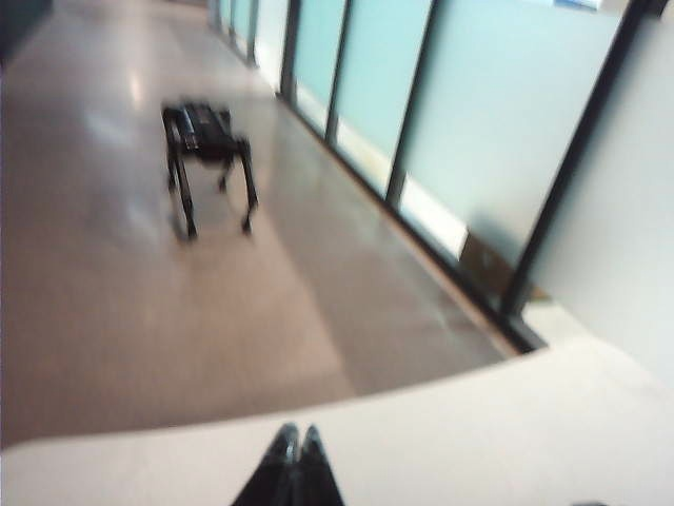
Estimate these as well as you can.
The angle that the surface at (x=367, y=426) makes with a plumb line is 90°.
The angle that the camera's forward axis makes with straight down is 62°.
